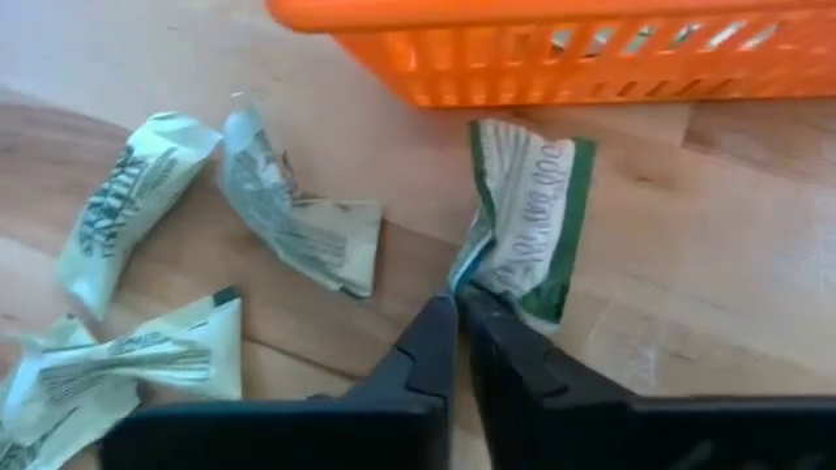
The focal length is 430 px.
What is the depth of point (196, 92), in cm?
12.6
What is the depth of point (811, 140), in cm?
10.5
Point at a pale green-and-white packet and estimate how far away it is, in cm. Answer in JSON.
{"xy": [532, 170], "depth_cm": 10.3}
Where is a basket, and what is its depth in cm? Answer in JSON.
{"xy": [463, 52], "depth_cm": 7.7}
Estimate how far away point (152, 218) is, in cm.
11.7
